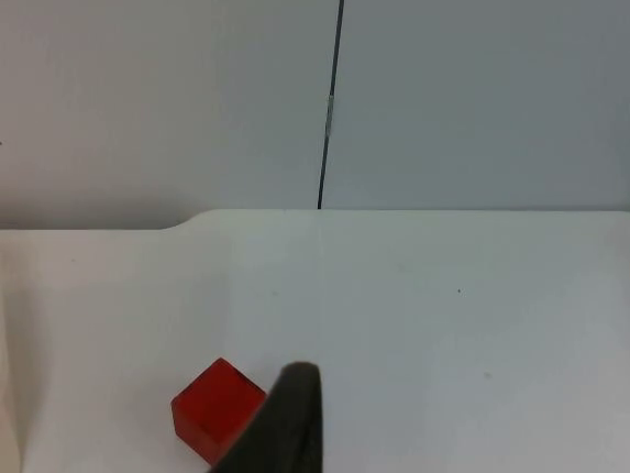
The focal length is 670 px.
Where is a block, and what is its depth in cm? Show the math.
Pixel: (218, 408)
Opposite edges: (184, 443), (241, 374)
Apparent size = sqrt((241 - 184)^2 + (443 - 374)^2) = 89 px
Real size ≈ 6.5 cm
Depth = focal length * real size / apparent size = 670 * 6.5 / 89 = 48.9 cm
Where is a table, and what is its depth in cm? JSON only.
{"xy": [462, 320], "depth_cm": 62.2}
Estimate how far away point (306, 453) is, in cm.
8.5
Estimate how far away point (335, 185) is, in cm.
67.4
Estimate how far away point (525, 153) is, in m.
0.671
